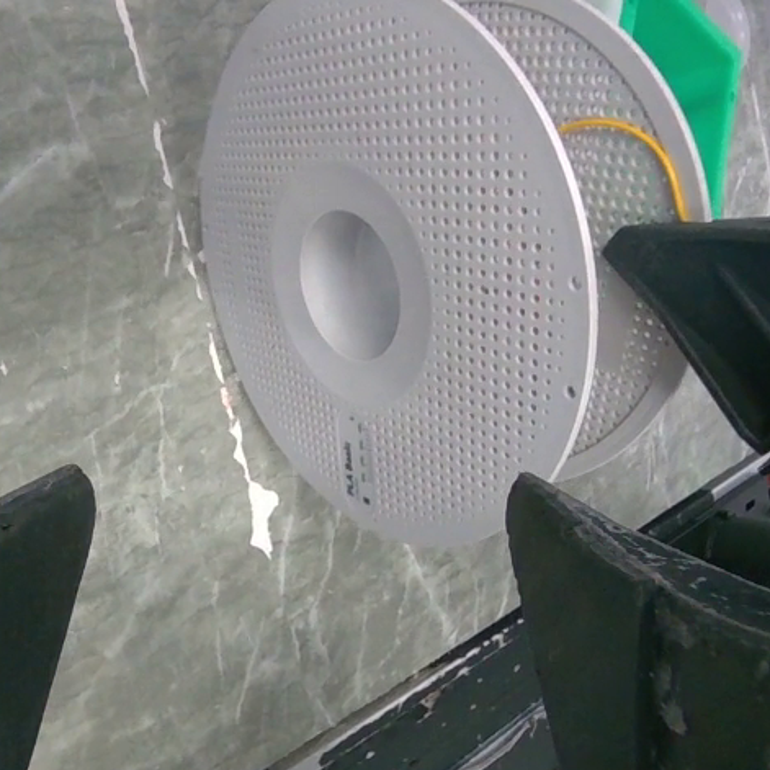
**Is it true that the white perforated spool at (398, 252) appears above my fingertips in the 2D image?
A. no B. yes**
B. yes

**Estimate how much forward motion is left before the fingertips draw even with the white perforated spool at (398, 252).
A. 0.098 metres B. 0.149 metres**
A. 0.098 metres

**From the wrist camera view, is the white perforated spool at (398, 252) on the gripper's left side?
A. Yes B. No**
B. No

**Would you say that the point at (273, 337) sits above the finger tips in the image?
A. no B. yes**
B. yes

